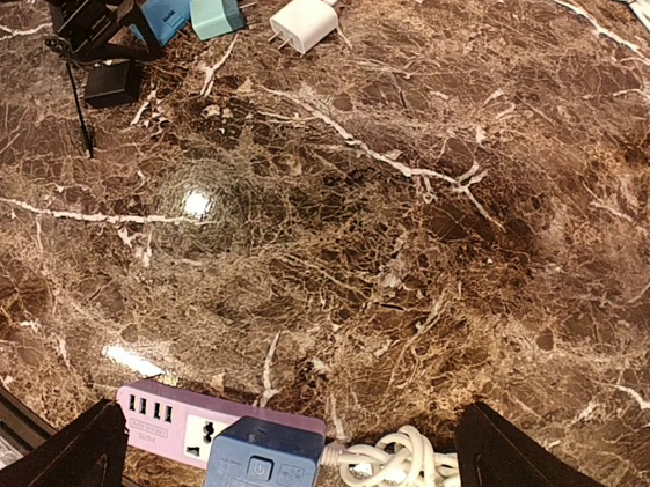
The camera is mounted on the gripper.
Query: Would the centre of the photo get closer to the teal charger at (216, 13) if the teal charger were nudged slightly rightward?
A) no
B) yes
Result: B)
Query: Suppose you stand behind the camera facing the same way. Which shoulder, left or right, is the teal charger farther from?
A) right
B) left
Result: A)
